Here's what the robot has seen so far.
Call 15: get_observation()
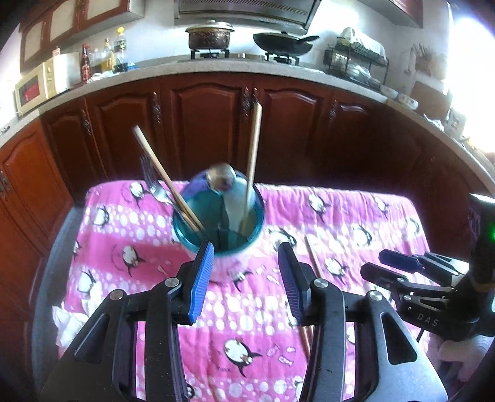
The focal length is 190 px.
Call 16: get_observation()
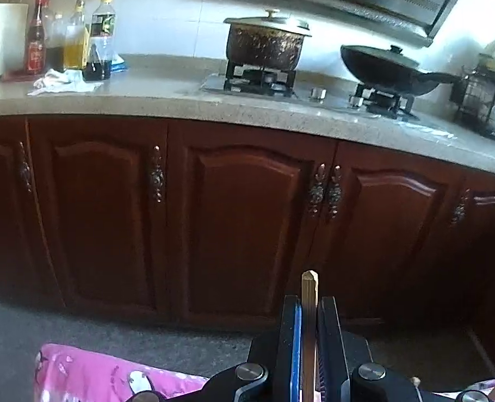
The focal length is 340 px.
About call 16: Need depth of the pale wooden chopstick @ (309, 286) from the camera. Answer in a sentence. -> The z-distance from the camera to the pale wooden chopstick @ (309, 286) is 111 millimeters.
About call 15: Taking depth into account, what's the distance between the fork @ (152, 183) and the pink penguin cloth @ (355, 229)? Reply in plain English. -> Straight-line distance, the fork @ (152, 183) to the pink penguin cloth @ (355, 229): 405 millimeters.
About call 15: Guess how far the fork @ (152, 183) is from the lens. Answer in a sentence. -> The camera is separated from the fork @ (152, 183) by 202 millimeters.
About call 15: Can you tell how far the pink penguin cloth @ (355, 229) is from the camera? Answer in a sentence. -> Along the camera's viewing axis, the pink penguin cloth @ (355, 229) is 373 millimeters out.
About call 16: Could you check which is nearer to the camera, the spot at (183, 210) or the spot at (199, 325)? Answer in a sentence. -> Looking at the spot at (183, 210) and the spot at (199, 325), what sits nearer the lens is the spot at (183, 210).
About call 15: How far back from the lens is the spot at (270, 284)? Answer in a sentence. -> The estimated depth of the spot at (270, 284) from the camera is 294 millimeters.
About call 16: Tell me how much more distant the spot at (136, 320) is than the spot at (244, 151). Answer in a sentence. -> Along the optical axis, the spot at (136, 320) is offset behind the spot at (244, 151) by 301 millimeters.
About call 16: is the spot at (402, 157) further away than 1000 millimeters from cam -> no
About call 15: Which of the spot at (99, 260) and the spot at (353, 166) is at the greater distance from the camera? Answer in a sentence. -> Between the spot at (353, 166) and the spot at (99, 260), the one that lies farther from the camera is the spot at (353, 166).
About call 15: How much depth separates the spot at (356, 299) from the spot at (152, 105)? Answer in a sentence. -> Measured from the camera, the spot at (152, 105) sits behind the spot at (356, 299) by 627 millimeters.
